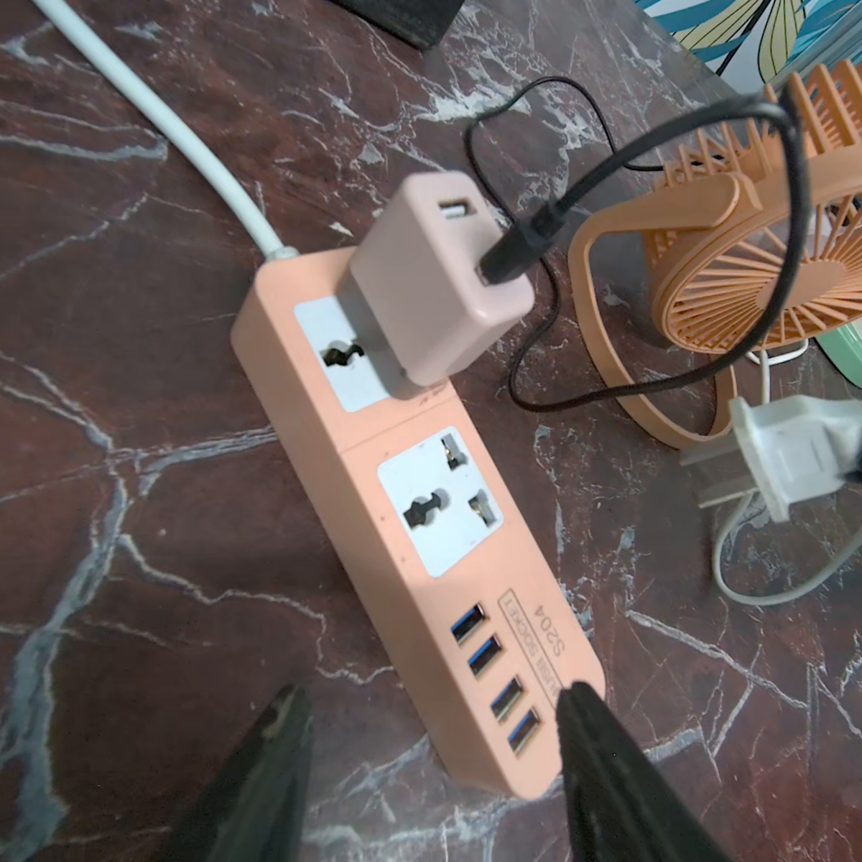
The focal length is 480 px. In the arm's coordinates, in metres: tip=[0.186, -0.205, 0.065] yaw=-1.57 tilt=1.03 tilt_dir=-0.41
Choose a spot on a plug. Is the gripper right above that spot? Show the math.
Plug: at (442, 315)
Where the gripper would land: (322, 691)
Gap right in the image ≈ -0.003 m
Gap up in the image ≈ 0.080 m
Image right, in the arm's axes = (cos(yaw), sin(yaw)) = (cos(-1.57), sin(-1.57)) = (0.001, -1.000)
Image up, in the arm's axes = (-sin(yaw), cos(yaw)) = (1.000, 0.001)
Move = gap right · image right + gap up · image up = -0.003 · (0.001, -1.000) + 0.080 · (1.000, 0.001) = (0.080, 0.003) m
Target = tip + move = (0.186, -0.205) + (0.080, 0.003) = (0.266, -0.202) m
Length of the move = √(0.080² + 0.003²) = 0.080 m
Lined up (within 0.02 m)? 0.080 ≥ 0.02, so no
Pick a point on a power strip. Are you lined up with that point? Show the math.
Power strip: at (451, 576)
Where the gripper would land: (322, 691)
Gap right in the image ≈ 0.023 m
Gap up in the image ≈ 0.028 m
Image right, in the arm's axes = (cos(yaw), sin(yaw)) = (cos(-1.57), sin(-1.57)) = (0.001, -1.000)
Image up, in the arm's axes = (-sin(yaw), cos(yaw)) = (1.000, 0.001)
Move = gap right · image right + gap up · image up = 0.023 · (0.001, -1.000) + 0.028 · (1.000, 0.001) = (0.028, -0.023) m
Target = tip + move = (0.186, -0.205) + (0.028, -0.023) = (0.214, -0.228) m
Length of the move = √(0.028² + (-0.023)²) = 0.036 m
Lined up (within 0.02 m)? 0.036 ≥ 0.02, so no
